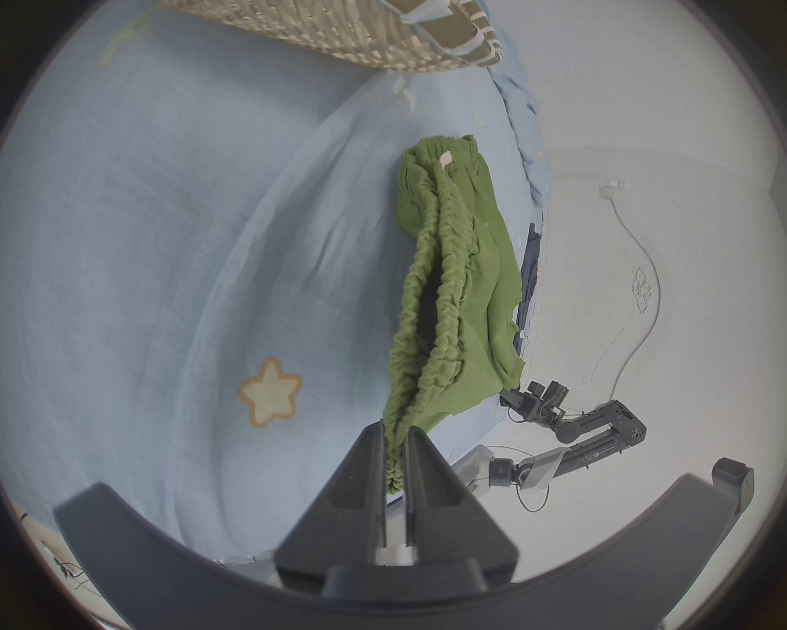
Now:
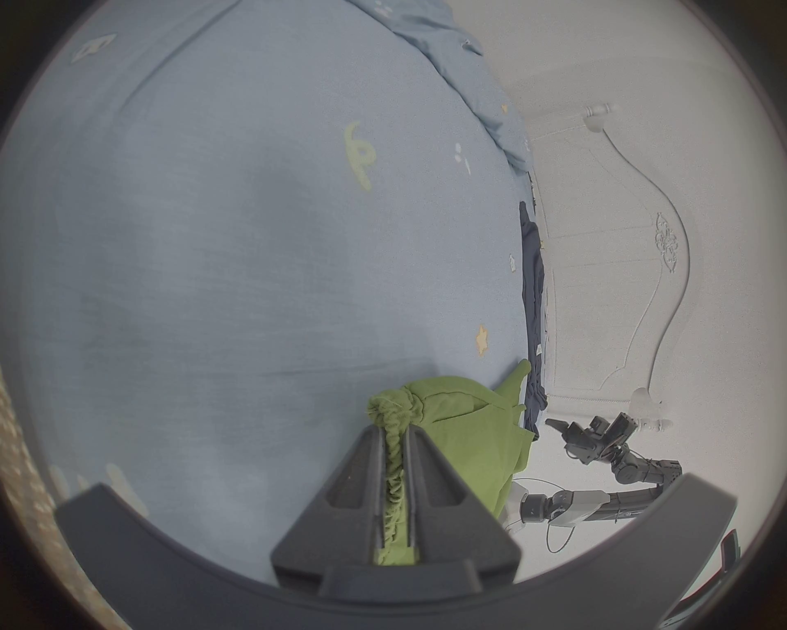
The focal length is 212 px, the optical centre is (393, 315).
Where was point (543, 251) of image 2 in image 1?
[538, 275]
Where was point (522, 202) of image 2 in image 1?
[532, 223]
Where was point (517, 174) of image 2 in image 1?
[534, 205]
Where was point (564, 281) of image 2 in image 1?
[550, 302]
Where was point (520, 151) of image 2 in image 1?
[541, 187]
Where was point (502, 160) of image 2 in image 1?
[527, 188]
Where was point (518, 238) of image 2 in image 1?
[525, 237]
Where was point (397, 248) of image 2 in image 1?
[483, 159]
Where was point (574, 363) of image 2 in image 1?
[546, 370]
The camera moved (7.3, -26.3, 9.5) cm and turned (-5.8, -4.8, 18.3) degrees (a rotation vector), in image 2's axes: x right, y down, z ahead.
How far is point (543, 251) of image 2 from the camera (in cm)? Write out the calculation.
Match in image 1: (538, 275)
Lens distortion: too large to triangulate
Depth: about 77.6 cm
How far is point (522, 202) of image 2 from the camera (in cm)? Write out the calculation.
Match in image 1: (532, 223)
Lens distortion: too large to triangulate
Depth: about 53.6 cm
